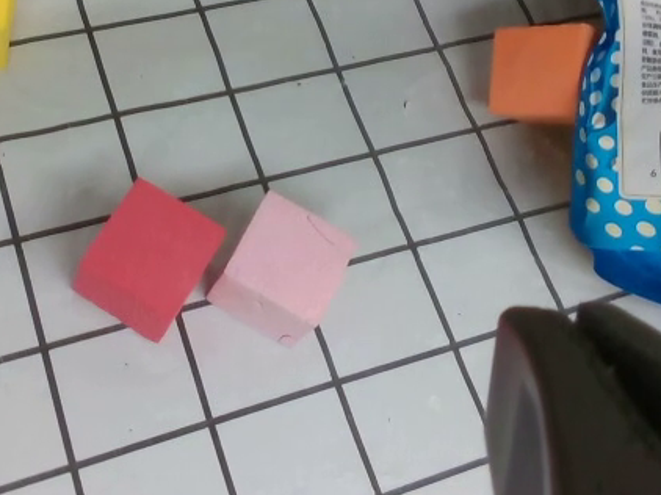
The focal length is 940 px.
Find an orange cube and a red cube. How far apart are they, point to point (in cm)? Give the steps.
Orange cube: at (538, 68), depth ≈ 37.1 cm
Red cube: at (154, 248), depth ≈ 31.0 cm
Offset in the image plane ≈ 16.0 cm
Depth offset = 37.1 - 31.0 = 6.1 cm
Distance = √(offset in the image plane² + depth offset²) = √(16.0² + 6.1²) = 17.1 cm
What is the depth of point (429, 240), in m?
0.37
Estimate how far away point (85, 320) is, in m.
0.33
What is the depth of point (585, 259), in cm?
37.7
